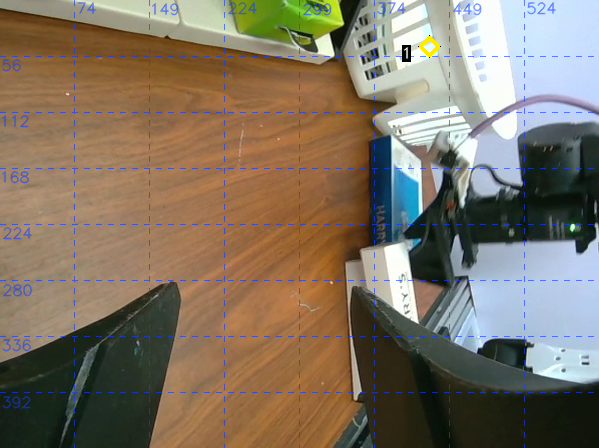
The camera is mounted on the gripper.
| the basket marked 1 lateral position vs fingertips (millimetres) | right by 182 |
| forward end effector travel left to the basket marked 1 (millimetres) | 387 |
